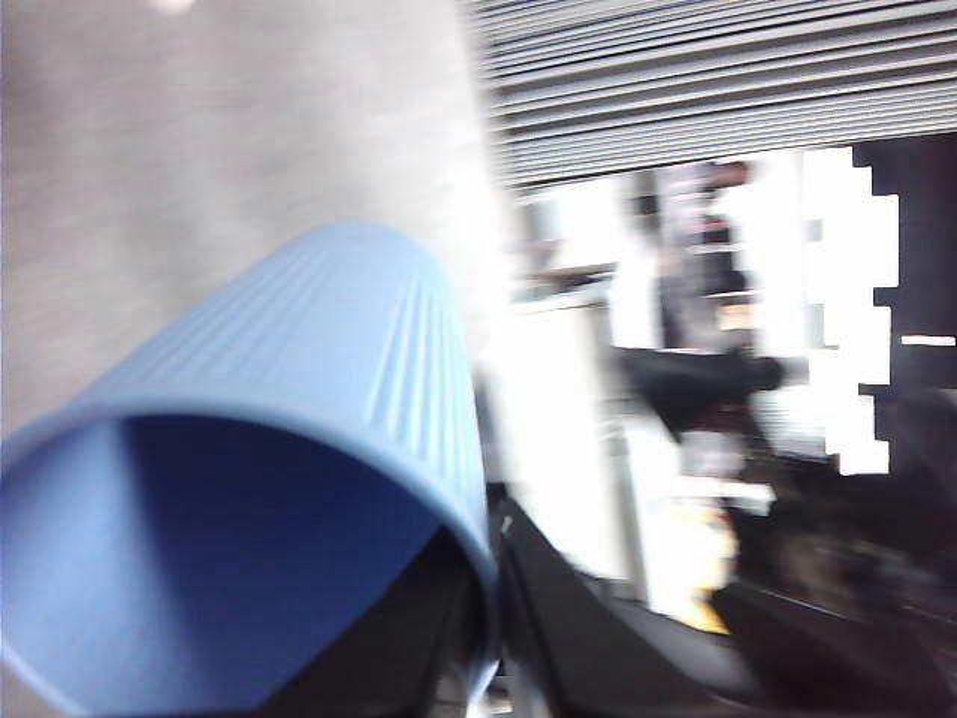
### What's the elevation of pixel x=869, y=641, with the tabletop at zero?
10.8 inches

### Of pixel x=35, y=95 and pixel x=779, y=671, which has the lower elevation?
Pixel x=35, y=95

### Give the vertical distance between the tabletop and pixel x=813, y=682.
10.1 inches

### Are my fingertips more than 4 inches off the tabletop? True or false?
True

